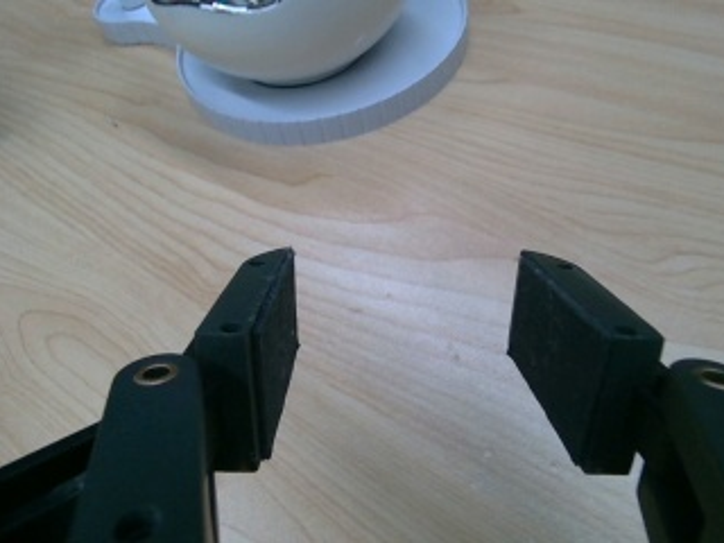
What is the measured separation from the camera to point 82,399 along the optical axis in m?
0.192

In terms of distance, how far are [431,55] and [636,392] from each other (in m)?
0.219

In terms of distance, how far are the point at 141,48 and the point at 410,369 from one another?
285mm

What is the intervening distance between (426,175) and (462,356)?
0.089 meters

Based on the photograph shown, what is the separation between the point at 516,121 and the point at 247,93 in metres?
0.138

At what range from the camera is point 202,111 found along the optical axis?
26.7cm

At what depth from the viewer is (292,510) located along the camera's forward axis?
0.159m

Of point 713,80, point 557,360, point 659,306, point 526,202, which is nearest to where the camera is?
point 557,360

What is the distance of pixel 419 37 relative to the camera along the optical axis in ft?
0.852

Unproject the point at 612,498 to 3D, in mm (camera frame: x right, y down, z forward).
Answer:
(75, 69, 146)

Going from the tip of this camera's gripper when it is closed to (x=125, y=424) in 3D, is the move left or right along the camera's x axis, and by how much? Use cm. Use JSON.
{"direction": "left", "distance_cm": 3.8}

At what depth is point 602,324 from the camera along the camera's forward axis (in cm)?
7.4

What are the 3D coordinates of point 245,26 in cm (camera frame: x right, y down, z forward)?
(-4.7, -10.0, 19.9)

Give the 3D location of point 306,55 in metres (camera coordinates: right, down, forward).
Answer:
(-0.024, -0.095, 0.217)

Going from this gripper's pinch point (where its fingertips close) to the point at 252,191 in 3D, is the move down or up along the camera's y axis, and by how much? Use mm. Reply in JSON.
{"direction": "up", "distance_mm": 45}

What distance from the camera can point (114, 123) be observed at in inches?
11.18

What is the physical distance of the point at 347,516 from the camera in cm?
15.5

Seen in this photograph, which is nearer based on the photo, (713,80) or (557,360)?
(557,360)

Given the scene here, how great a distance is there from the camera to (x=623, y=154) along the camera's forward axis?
0.704ft

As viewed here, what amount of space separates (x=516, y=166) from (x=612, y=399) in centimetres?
16.4

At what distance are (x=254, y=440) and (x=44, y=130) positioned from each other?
0.296m

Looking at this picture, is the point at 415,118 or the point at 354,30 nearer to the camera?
the point at 354,30

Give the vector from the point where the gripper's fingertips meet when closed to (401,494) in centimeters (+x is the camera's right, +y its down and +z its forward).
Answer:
(0.3, 6.5, 4.4)

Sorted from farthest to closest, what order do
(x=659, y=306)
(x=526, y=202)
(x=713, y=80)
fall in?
(x=713, y=80) → (x=526, y=202) → (x=659, y=306)

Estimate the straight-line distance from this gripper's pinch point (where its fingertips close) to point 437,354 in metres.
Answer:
0.073

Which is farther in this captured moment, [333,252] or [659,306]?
[333,252]

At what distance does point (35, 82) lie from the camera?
1.054 feet
